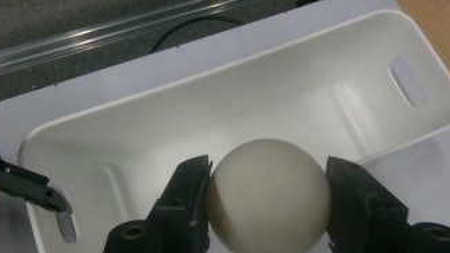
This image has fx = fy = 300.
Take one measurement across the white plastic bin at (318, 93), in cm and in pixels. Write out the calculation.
Actual size: about 27.2 cm
Edge pixels: (29, 210), (435, 54)
Apparent size = sqrt((435 - 29)^2 + (210 - 54)^2) = 435 px
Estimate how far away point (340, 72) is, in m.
0.284
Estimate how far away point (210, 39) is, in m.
0.319
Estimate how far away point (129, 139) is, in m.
0.240
